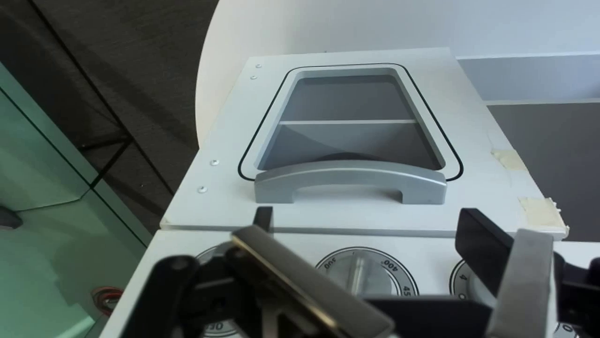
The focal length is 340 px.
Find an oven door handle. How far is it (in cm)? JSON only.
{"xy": [419, 182], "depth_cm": 21.2}
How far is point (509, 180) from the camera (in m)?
0.232
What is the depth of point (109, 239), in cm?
132.9
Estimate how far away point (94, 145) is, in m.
1.567
